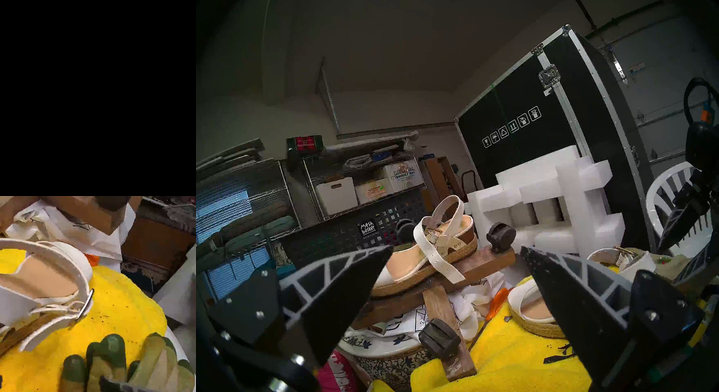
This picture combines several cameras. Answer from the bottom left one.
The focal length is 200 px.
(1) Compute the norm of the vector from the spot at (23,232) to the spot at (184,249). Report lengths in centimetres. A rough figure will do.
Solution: 167 centimetres
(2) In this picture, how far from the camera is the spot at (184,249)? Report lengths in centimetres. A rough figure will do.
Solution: 175 centimetres
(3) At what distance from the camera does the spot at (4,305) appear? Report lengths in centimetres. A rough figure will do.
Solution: 9 centimetres
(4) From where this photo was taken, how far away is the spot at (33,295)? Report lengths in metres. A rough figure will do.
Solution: 0.17 metres
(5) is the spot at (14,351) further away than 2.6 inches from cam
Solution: yes
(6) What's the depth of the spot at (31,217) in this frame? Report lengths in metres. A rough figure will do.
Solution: 0.31 metres
